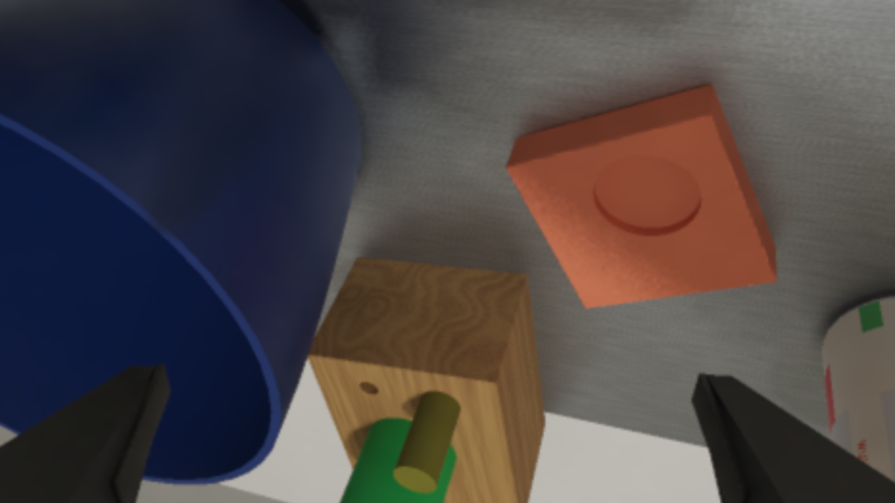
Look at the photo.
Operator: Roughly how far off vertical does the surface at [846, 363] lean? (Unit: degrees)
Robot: 0
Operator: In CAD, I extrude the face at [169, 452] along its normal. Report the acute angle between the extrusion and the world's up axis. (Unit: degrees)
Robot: 85
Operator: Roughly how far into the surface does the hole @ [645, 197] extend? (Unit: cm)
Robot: 0.5
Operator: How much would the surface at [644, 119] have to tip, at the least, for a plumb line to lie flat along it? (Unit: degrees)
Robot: 0
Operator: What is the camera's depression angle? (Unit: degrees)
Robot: 42
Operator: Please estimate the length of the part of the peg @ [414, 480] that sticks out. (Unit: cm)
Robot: 3.5
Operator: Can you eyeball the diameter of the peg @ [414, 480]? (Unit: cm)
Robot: 1.8
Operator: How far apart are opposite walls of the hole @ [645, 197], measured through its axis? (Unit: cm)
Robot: 3.8
